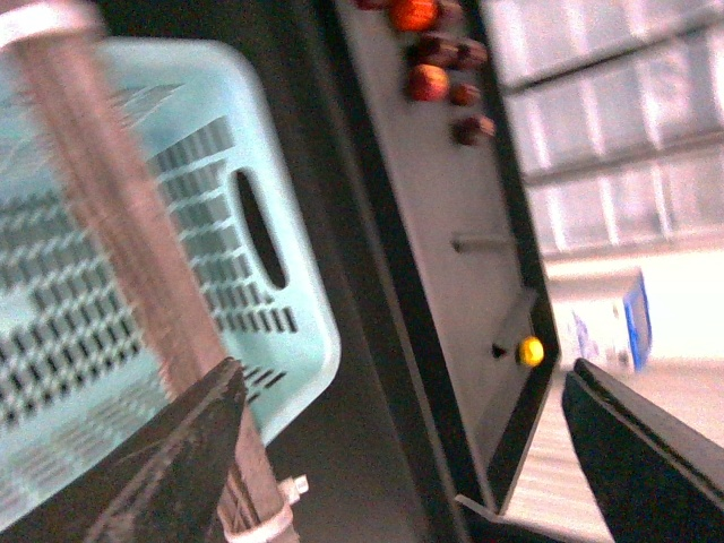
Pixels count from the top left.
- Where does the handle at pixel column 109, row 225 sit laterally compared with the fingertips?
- Left: 98 mm
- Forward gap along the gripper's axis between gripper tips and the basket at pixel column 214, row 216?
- Approx. 305 mm
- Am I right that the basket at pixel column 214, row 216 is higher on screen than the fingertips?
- Yes
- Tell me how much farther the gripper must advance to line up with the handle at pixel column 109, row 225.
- Approx. 69 mm
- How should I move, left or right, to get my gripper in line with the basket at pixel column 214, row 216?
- Left
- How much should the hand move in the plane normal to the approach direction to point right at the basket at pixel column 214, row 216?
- Left: 142 mm, then down: 88 mm
